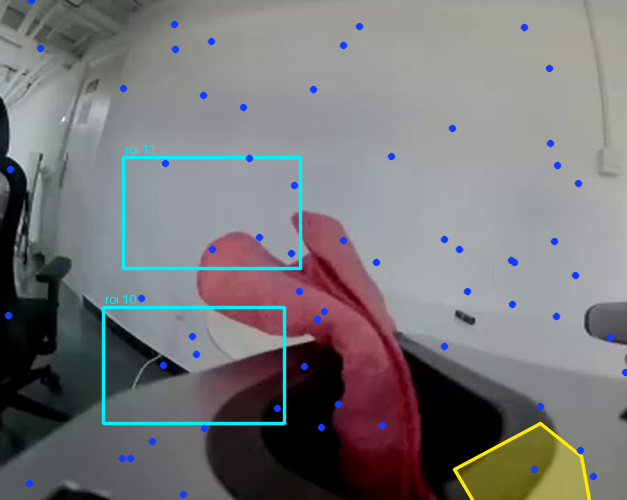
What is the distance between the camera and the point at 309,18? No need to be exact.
~103 cm

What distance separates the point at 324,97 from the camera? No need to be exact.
~101 cm

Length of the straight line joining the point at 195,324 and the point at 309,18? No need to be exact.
~161 cm

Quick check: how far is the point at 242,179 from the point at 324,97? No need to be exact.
~51 cm

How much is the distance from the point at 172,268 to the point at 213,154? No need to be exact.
~64 cm

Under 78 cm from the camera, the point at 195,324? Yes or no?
No

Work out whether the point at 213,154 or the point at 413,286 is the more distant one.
The point at 213,154

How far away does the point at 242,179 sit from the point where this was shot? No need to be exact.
~120 cm

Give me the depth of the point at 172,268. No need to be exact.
~142 cm

